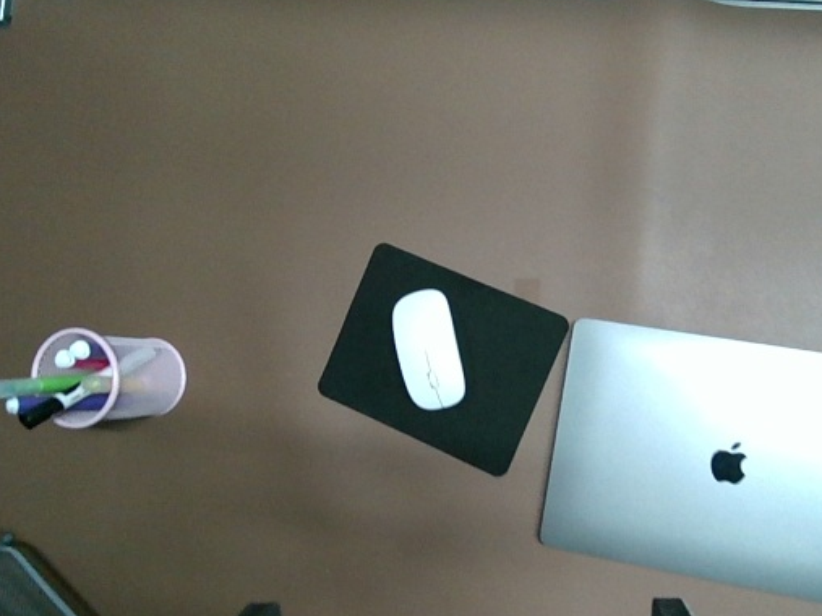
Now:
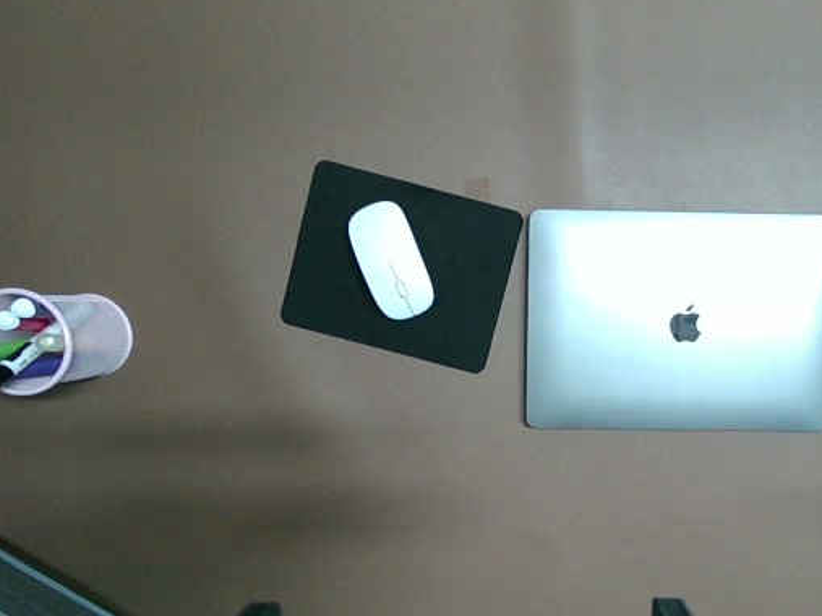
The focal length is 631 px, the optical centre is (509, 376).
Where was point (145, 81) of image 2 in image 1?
[239, 155]
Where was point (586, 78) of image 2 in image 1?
[654, 190]
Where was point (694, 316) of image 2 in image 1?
[740, 456]
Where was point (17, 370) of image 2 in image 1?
[68, 404]
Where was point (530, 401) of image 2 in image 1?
[547, 516]
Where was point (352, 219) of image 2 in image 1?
[398, 303]
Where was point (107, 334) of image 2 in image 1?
[164, 378]
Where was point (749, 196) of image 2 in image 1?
[821, 333]
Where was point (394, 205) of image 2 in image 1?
[441, 294]
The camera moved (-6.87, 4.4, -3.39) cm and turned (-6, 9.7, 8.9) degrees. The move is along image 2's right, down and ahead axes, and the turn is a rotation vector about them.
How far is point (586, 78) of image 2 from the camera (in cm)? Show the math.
In image 1: (654, 190)
Lens distortion: small
Corrected for the turn = (654, 190) rotated by (6, -9.7, -8.9) degrees = (513, 108)
Shift in x = 513 - 586 = -73 px
Pixels from centre = 513 - 509 = 4 px
Depth = (focal length * move right - pixels from centre * move ahead) / shift = (631 * (-6.87) - 4 * (-3.39)) / (-73) = (-4334.97 - (-13.56)) / (-73) = -4321.41 / (-73) = 59.2 cm
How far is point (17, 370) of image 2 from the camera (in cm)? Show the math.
In image 1: (68, 404)
Lens distortion: small
Corrected for the turn = (68, 404) rotated by (6, -9.7, -8.9) degrees = (-104, 424)
Shift in x = -104 - 17 = -121 px
Pixels from centre = -104 - 509 = -613 px
Depth = (focal length * move right - pixels from centre * move ahead) / shift = (631 * (-6.87) - (-613) * (-3.39)) / (-121) = (-4334.97 - 2078.07) / (-121) = -6413.04 / (-121) = 53.0 cm
